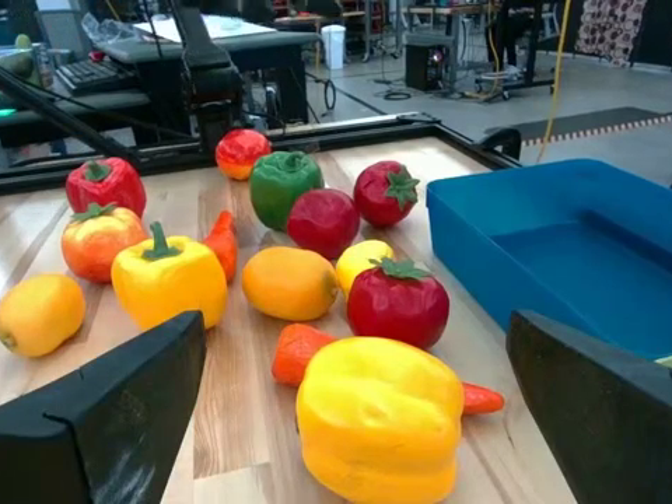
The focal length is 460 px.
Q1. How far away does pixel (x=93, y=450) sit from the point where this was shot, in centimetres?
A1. Pixel (x=93, y=450) appears at a camera distance of 6.1 centimetres.

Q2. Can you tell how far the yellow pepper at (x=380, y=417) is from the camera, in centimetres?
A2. The yellow pepper at (x=380, y=417) appears at a camera distance of 20.0 centimetres.

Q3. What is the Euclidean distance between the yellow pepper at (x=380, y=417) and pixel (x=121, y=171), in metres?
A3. Going straight from the yellow pepper at (x=380, y=417) to pixel (x=121, y=171) covers 0.430 metres.

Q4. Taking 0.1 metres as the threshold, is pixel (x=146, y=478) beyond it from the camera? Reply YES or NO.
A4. NO

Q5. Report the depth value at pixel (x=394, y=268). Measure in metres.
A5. Pixel (x=394, y=268) sits 0.307 metres from the camera.

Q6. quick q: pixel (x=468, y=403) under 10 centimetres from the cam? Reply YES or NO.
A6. NO

